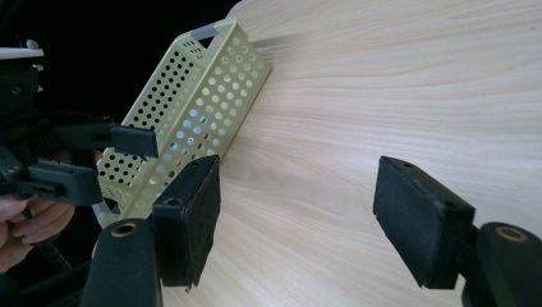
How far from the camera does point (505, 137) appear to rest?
173 millimetres

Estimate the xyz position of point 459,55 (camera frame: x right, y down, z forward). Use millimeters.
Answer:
(149, -77, 218)

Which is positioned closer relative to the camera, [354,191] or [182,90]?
[354,191]

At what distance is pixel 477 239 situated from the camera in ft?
0.211

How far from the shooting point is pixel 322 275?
0.688 feet

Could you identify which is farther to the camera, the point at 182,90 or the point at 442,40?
the point at 182,90

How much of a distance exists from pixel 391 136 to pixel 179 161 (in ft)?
0.766

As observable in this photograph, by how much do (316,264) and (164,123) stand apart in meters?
0.392

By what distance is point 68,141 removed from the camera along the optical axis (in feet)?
0.752

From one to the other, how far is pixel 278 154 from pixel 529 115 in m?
0.204

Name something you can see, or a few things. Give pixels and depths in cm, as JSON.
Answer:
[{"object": "basket", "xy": [191, 109], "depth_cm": 32.4}]

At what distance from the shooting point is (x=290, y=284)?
0.223 metres

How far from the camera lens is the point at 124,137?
9.12 inches

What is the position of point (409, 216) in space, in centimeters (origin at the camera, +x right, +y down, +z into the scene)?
(4.0, 1.8, 8.0)

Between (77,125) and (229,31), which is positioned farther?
(229,31)

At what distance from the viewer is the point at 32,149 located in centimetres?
21.6

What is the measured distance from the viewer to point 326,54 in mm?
329

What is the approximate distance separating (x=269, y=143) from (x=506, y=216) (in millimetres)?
220
